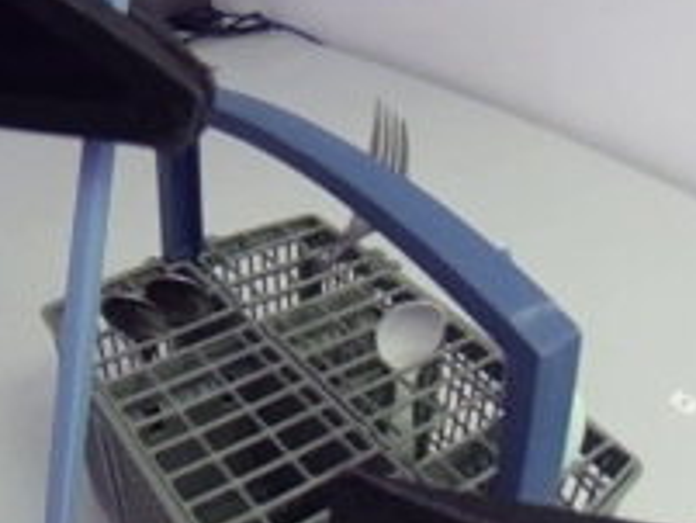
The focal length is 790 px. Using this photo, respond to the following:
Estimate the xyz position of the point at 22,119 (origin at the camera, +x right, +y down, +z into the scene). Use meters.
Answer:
(-0.056, -0.026, 0.128)

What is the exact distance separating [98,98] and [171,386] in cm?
18.2

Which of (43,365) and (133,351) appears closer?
(133,351)

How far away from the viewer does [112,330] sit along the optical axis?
322 mm

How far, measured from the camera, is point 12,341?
1.628ft

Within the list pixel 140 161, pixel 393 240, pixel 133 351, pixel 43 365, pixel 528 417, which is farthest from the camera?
pixel 140 161

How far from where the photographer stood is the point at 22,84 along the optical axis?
126 millimetres

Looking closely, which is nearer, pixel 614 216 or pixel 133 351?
pixel 133 351

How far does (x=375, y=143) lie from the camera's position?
0.330 metres

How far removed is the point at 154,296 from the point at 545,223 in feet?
1.323

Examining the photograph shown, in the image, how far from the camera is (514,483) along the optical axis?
0.195m

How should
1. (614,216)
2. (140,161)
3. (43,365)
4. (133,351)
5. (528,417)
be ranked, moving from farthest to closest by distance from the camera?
1. (140,161)
2. (614,216)
3. (43,365)
4. (133,351)
5. (528,417)

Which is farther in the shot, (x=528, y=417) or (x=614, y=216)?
(x=614, y=216)

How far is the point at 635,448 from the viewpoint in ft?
1.421

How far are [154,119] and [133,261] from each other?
0.481 metres

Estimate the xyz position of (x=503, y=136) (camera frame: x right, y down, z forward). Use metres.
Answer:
(0.162, -0.124, 0.787)

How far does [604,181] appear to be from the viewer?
2.335 feet

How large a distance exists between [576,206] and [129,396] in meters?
0.484

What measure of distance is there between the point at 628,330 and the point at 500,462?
36.3 centimetres

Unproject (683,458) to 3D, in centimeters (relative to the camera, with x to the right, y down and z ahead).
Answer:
(20.4, 11.0, 42.6)

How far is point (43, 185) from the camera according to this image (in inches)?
27.27

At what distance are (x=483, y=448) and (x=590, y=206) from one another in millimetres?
448

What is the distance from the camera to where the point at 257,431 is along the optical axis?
0.912 ft
